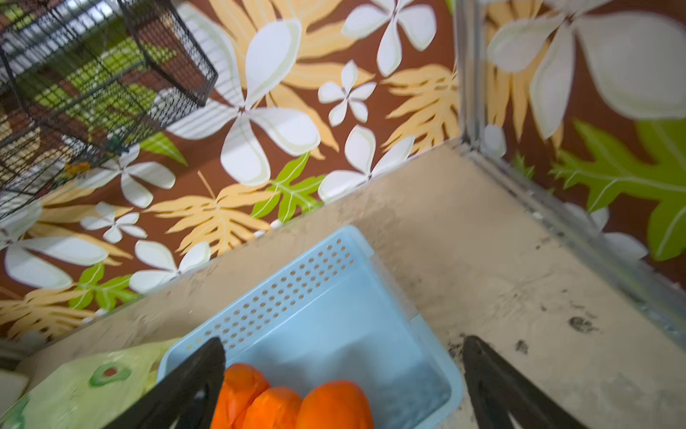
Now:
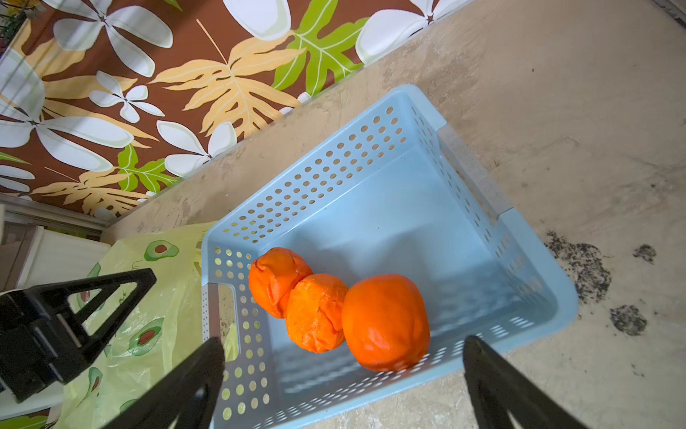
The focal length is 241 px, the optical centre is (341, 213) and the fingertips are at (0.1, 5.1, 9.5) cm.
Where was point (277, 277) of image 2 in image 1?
[235, 393]
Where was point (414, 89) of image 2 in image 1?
[353, 229]
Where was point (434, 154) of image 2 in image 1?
[374, 273]
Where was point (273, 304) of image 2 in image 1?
[228, 425]
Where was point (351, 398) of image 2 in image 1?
out of view
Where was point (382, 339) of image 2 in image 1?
out of view
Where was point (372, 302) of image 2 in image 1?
[323, 408]
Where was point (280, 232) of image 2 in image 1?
[242, 347]
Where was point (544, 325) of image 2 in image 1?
[440, 409]
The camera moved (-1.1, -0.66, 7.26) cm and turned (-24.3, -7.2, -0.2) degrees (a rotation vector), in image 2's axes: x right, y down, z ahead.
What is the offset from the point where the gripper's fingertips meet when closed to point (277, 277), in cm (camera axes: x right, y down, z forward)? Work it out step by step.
In image 1: (235, 393)
Lens distortion: small, but non-square pixels can throw off triangulation
Estimated depth: about 24.9 cm
Right of the camera: about -6.7 cm
Down from the camera: about 6.1 cm
Offset = (right, down, depth) - fingertips = (-6.7, 6.1, 24.9) - (0.1, 5.1, 9.5) = (-6.8, 1.0, 15.4) cm
Between the fingers? no
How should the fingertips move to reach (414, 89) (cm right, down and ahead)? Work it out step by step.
In image 1: (353, 229)
Lens distortion: small, but non-square pixels can throw off triangulation
Estimated depth: about 21.9 cm
Right of the camera: about 6.6 cm
Down from the camera: about -10.5 cm
Offset = (right, down, depth) - fingertips = (6.6, -10.5, 21.9) - (0.1, 5.1, 9.5) = (6.5, -15.6, 12.4) cm
Between the fingers? no
